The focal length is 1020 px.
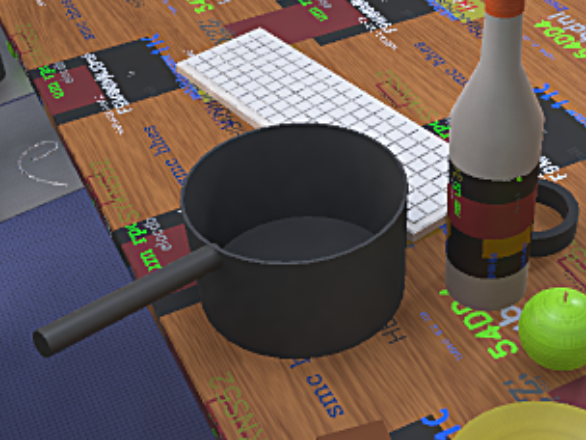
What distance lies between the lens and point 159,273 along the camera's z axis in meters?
0.804

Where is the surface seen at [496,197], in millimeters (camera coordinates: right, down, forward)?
(167, -18, 835)

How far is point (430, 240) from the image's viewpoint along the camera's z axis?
99.9 centimetres

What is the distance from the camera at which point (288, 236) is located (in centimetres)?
101.3

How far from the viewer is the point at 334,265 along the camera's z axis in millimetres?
824

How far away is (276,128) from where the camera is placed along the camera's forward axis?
967 millimetres

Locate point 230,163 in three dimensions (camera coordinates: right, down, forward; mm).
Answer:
(-59, -54, 966)

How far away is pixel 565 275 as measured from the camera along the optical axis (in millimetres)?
948

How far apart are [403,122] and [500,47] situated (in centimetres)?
35.8

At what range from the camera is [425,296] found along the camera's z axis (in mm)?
940

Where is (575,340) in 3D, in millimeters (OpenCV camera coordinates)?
(228, 97, 817)

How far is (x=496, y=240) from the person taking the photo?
2.835 feet

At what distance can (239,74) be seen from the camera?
48.39 inches
